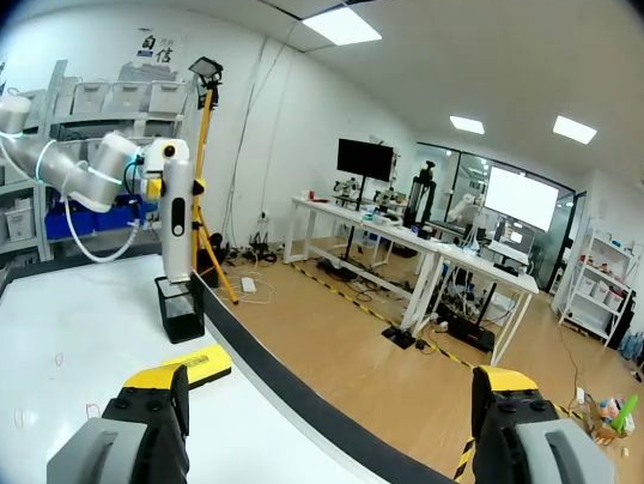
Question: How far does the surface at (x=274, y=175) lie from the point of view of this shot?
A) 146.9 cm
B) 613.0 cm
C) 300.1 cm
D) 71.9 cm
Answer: C

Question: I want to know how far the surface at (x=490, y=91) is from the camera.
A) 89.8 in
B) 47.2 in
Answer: A

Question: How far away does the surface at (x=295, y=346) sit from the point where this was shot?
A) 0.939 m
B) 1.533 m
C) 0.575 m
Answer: B

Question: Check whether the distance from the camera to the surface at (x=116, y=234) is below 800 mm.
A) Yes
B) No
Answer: B

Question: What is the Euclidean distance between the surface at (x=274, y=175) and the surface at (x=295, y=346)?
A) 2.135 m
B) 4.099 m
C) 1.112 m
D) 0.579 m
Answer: A

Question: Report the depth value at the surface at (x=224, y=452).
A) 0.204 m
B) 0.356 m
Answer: A

